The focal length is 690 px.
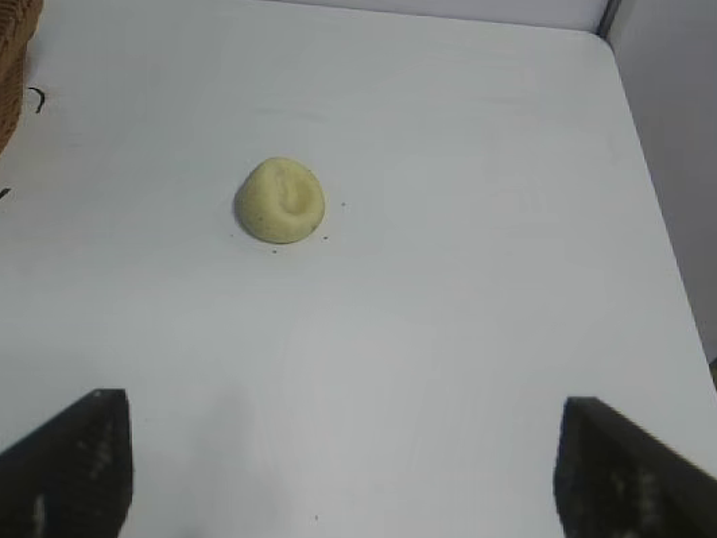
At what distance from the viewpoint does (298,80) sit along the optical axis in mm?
625

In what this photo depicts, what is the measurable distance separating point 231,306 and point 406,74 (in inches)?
12.31

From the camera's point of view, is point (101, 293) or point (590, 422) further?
point (101, 293)

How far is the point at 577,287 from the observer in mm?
485

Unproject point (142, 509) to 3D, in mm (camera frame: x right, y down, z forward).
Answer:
(-111, 123, 355)

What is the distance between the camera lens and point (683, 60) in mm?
702

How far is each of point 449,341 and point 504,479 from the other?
0.310 ft

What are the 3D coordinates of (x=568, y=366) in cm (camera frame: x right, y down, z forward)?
(13.1, 6.1, 43.7)

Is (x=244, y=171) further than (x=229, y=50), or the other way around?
(x=229, y=50)

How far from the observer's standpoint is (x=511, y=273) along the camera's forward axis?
49.0 cm

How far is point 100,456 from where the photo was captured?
0.345ft

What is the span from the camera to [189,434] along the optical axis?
0.385 m

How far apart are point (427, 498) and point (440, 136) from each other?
32.3cm

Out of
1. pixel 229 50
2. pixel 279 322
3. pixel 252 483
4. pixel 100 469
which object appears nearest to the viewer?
pixel 100 469

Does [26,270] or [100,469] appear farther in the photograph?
[26,270]

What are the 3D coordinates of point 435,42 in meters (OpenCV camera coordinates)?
(0.077, -0.225, 0.689)

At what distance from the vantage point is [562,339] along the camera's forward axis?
452 millimetres

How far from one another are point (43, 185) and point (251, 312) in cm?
19.8

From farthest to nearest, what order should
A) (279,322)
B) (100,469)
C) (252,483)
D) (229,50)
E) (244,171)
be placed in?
(229,50), (244,171), (279,322), (252,483), (100,469)

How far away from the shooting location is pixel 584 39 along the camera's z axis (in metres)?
0.719

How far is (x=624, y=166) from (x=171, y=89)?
15.43 inches

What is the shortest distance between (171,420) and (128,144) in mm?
255

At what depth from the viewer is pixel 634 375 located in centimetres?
43.7
